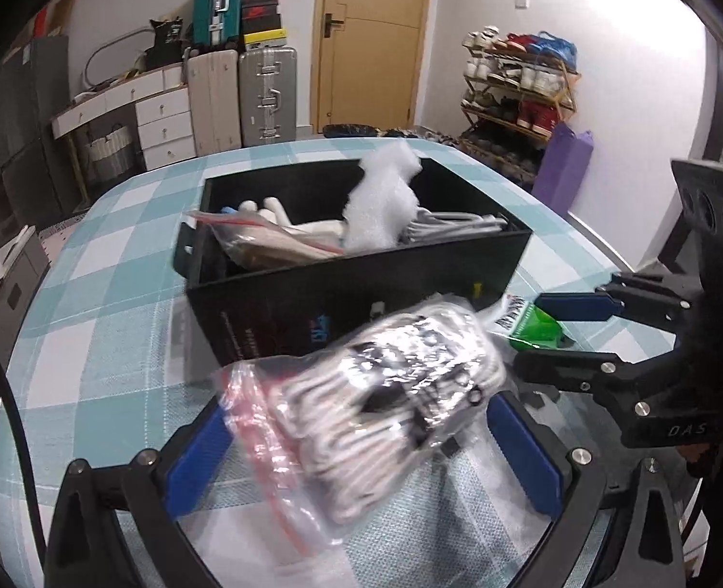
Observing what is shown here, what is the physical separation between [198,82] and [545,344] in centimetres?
190.7

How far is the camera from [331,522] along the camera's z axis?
0.075 m

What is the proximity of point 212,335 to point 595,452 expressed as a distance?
0.726 ft

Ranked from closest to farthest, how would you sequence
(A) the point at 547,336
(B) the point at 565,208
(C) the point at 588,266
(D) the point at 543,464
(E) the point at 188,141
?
(D) the point at 543,464 < (A) the point at 547,336 < (C) the point at 588,266 < (B) the point at 565,208 < (E) the point at 188,141

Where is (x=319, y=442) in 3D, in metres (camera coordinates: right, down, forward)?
(-0.013, 0.046, 0.082)

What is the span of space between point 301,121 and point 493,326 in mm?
2363

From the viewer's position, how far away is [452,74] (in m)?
1.715

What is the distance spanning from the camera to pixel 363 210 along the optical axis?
159 mm

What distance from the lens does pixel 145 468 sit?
0.174ft

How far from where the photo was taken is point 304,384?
9.7 cm

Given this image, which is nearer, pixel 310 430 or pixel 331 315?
pixel 310 430

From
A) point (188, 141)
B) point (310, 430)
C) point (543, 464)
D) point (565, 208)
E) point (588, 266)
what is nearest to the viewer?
point (543, 464)

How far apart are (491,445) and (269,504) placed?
4.43 inches

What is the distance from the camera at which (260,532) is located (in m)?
0.090

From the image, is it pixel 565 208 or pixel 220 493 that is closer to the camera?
pixel 220 493

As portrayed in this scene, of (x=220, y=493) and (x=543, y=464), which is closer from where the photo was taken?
(x=543, y=464)

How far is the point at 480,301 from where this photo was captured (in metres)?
0.168

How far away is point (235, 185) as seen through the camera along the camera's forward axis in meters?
0.177

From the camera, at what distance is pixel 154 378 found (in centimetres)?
13.8

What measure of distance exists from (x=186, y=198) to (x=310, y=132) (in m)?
2.139

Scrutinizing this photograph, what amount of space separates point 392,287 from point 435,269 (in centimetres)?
2.2

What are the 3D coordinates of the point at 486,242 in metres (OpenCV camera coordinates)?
(0.061, -0.026, 0.135)

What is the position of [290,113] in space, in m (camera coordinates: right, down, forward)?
(-0.431, -1.102, 1.524)
